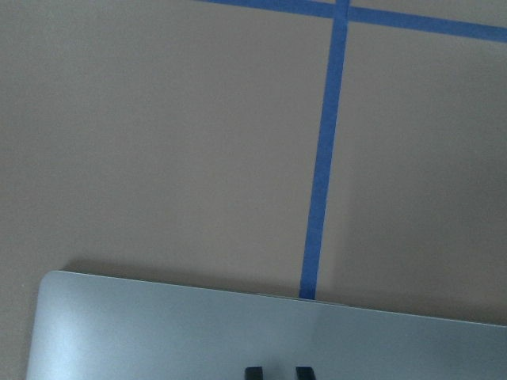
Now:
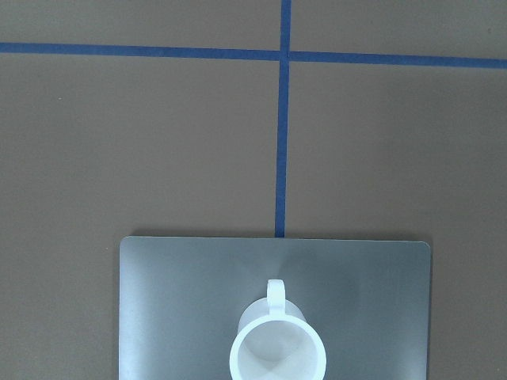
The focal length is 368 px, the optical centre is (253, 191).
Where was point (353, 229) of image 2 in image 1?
[429, 297]
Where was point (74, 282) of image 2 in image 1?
out of view
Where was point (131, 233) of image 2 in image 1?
[62, 265]
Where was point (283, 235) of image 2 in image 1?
[312, 295]
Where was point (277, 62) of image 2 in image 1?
[330, 21]
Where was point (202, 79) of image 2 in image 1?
[210, 34]
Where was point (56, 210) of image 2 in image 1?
out of view
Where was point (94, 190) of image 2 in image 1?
[16, 188]
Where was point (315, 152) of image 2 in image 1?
[377, 165]
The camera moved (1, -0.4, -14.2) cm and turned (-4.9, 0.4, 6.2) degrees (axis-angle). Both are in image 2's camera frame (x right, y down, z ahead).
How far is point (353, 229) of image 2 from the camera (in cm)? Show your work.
In image 1: (429, 297)
Lens distortion: small
Without the rotation = (429, 297) rotated by (4.9, -0.4, -6.2) degrees = (431, 245)
Disparity in x = 431 - 353 = 78 px
Pixels from centre = 431 - 253 = 178 px
Depth = (focal length * move right - pixels from centre * move ahead) / disparity = (368 * 1 - 178 * (-14.2)) / 78 = (368 - (-2527.6)) / 78 = 2895.6 / 78 = 37.1 cm
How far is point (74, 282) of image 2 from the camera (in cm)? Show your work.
In image 1: out of view, so can't triangulate
Depth: about 36.6 cm
